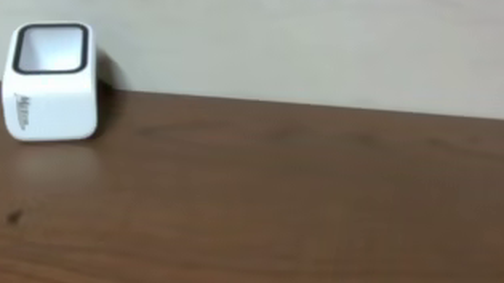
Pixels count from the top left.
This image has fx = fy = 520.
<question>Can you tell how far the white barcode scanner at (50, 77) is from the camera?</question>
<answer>Close to 49.0 cm.</answer>
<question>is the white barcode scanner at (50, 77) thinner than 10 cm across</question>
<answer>Yes</answer>
